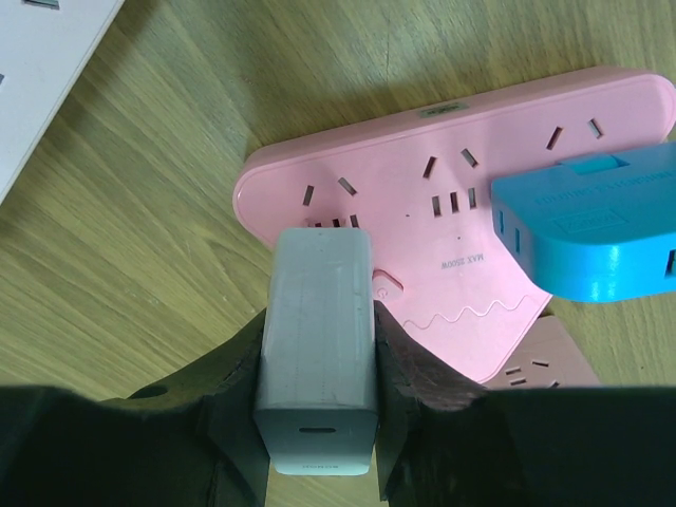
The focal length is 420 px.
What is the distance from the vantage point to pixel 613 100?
0.435ft

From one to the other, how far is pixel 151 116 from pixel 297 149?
0.057 m

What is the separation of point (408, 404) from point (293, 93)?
123mm

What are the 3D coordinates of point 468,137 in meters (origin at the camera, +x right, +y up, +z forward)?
(0.041, 0.038, 0.132)

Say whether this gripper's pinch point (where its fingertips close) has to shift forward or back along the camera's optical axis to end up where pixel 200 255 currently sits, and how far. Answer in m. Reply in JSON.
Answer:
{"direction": "forward", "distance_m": 0.042}

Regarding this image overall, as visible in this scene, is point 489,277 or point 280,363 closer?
point 280,363

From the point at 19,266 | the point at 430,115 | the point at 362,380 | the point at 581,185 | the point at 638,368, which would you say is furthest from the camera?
the point at 638,368

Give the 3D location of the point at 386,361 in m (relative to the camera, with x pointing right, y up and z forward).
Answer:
(0.010, -0.023, 0.093)

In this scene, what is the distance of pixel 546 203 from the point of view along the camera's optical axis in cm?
11.7

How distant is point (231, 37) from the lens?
0.138 metres

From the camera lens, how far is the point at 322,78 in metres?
0.149

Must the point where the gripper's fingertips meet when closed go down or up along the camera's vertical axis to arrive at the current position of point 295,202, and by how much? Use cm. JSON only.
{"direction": "up", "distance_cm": 3.8}

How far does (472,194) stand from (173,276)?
139 millimetres

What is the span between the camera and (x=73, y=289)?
0.646 ft

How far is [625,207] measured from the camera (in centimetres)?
10.7

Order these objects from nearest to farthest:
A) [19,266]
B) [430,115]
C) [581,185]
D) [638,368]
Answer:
[581,185] < [430,115] < [19,266] < [638,368]

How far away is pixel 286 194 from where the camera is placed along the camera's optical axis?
141mm

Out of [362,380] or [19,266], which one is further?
[19,266]

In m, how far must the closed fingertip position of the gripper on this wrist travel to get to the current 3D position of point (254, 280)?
0.066

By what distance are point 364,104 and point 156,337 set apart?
0.161m

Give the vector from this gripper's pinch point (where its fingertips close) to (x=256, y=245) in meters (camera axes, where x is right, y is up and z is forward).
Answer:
(-0.033, 0.024, 0.042)

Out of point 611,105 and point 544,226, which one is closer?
point 544,226

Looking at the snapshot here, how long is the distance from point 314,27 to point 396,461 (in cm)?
13.1

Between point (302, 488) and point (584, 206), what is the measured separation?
0.333 metres

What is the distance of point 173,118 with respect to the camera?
0.501 ft

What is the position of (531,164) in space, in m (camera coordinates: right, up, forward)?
(0.065, 0.031, 0.140)

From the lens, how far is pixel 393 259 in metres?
0.157
